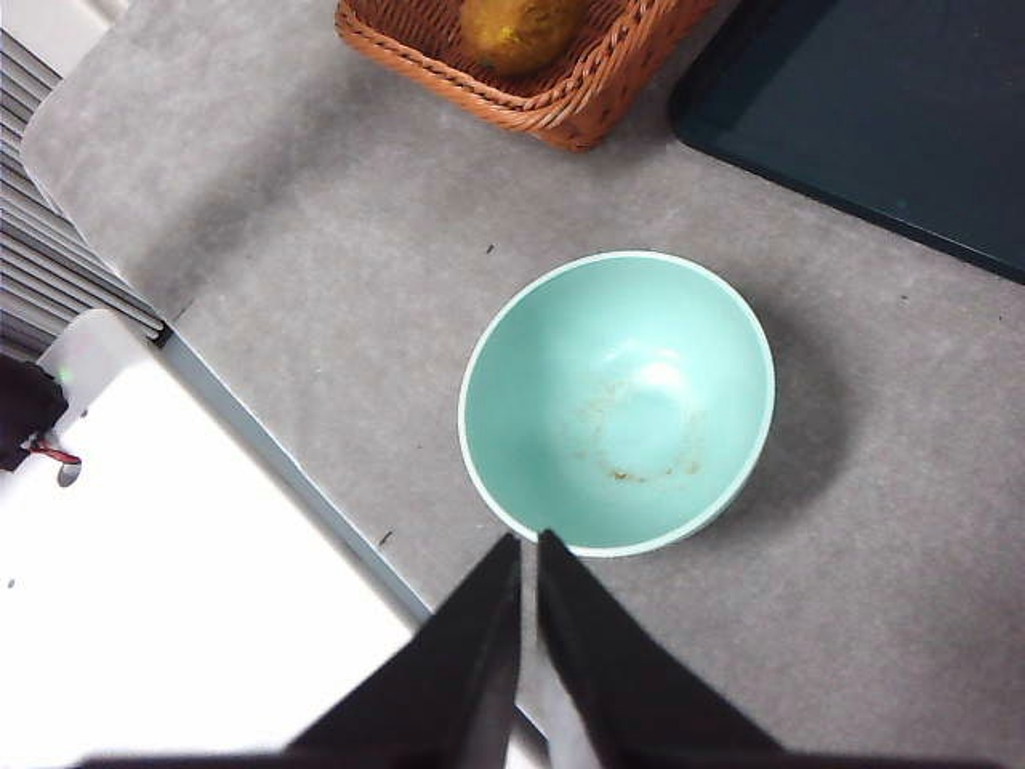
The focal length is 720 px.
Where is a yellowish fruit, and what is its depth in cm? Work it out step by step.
Position in the image: (518, 29)
Opposite edges: (462, 38), (572, 38)
Span in pixels = 572 - 462 = 110 px
Physical span ≈ 6.0 cm
Distance = focal length * physical span / span in pixels = 720 * 6.0 / 110 = 39.3 cm
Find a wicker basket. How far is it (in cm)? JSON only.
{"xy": [593, 80], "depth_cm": 32.1}
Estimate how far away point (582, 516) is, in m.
0.285
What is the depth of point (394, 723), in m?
0.070
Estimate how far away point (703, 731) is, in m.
0.068
